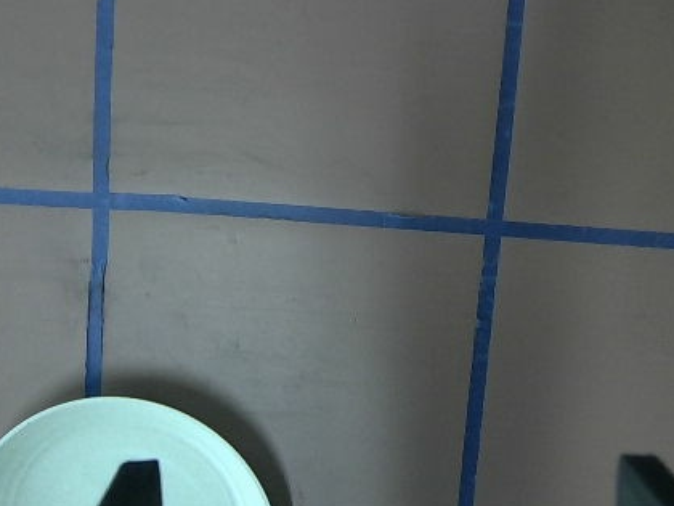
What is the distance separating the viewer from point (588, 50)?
1.432 feet

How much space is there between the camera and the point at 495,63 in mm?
439

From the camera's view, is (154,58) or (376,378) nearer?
(154,58)

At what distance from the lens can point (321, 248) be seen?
1.511ft

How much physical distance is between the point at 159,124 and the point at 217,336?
137 millimetres

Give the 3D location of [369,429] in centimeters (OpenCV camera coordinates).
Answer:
(2.1, 11.2, 48.1)

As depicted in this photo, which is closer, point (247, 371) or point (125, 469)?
point (125, 469)

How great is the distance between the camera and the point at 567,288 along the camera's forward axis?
463 mm

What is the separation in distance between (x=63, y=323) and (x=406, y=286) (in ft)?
0.715

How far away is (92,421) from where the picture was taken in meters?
0.476

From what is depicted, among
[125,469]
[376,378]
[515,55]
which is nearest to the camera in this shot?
[125,469]

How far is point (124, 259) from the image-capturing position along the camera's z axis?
1.522ft

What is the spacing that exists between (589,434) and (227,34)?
0.336 metres

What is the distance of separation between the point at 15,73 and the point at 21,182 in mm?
67

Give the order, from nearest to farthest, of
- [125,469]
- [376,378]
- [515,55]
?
[125,469] < [515,55] < [376,378]

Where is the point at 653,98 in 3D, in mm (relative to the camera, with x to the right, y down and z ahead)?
(190, -92, 441)

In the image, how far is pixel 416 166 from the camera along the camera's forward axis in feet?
1.478

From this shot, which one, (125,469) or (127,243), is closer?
(125,469)

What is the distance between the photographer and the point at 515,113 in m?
0.444

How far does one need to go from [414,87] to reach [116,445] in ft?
0.964

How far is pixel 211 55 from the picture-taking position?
441 mm

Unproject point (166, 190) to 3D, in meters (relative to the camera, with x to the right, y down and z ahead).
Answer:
(-0.106, -0.039, 0.456)

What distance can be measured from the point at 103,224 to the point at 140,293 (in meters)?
0.049
